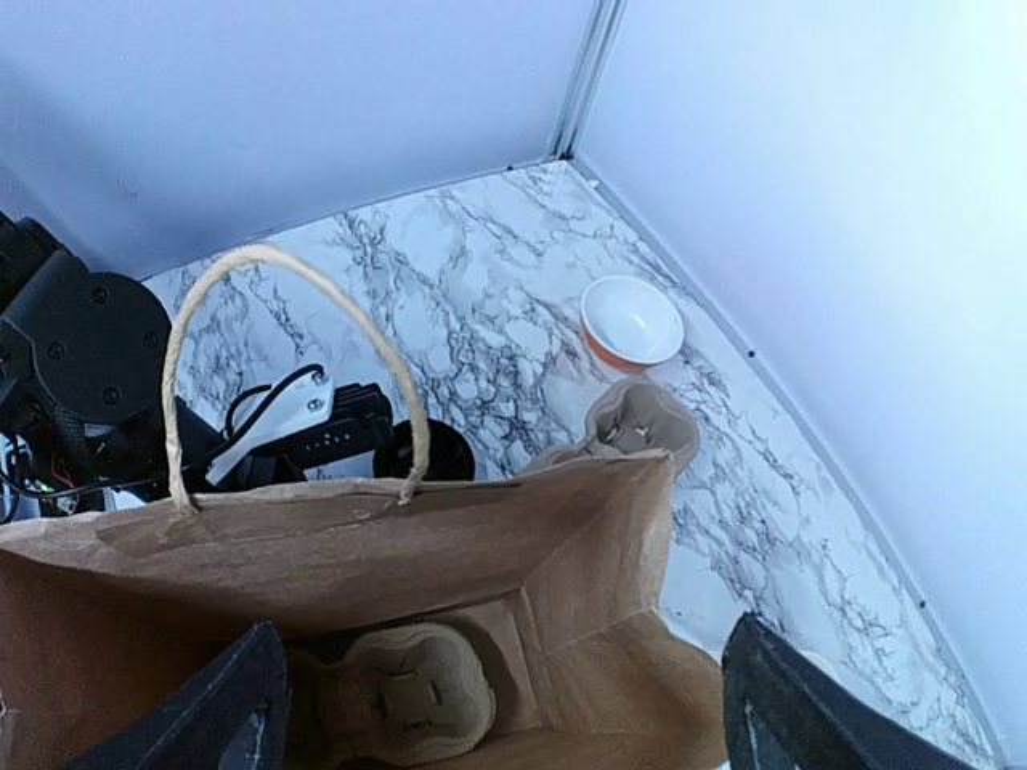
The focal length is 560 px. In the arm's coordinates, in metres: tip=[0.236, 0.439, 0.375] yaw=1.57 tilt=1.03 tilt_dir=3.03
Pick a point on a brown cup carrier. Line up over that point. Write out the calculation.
Brown cup carrier: pixel (408, 698)
Where the gripper would land: (420, 688)
Offset right in the picture ≈ -0.009 m
Offset up in the picture ≈ -0.009 m
Picture right, in the arm's axes = (cos(yaw), sin(yaw)) = (cos(1.57), sin(1.57)) = (0.001, 1.000)
Picture up, in the arm's axes = (-sin(yaw), cos(yaw)) = (-1.000, 0.001)
Move = offset right × picture right + offset up × picture up = -0.009 × (0.001, 1.000) + (-0.009) × (-1.000, 0.001) = (0.009, -0.009) m
Target = tip + move = (0.236, 0.439) + (0.009, -0.009) = (0.245, 0.430) m
Distance to move = √(0.009² + (-0.009)²) = 0.013 m
Lined up already (within 0.02 m)? 0.013 < 0.02, so yes
